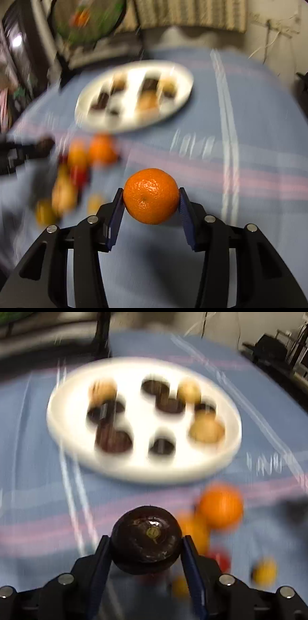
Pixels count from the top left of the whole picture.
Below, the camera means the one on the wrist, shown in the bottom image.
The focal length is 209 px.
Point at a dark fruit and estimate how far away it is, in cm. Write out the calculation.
Location: (146, 539)
Opposite edges: (110, 541), (181, 539)
Size in pixels = √((181 − 110)² + (541 − 539)²) = 71 px
Physical size ≈ 3.9 cm
Distance = focal length × physical size ÷ size in pixels = 209 × 3.9 ÷ 71 = 11.5 cm
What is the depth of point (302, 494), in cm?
23.6
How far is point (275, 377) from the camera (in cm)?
87.5
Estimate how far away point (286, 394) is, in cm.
40.7
